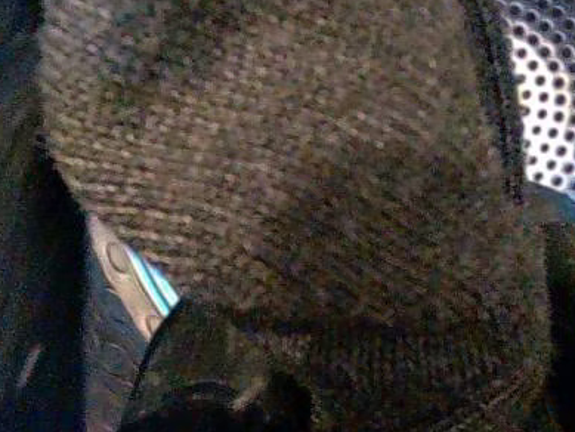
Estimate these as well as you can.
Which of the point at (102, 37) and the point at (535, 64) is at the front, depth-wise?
point at (102, 37)
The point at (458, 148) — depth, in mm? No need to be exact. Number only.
54
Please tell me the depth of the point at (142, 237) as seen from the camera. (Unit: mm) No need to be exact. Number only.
57
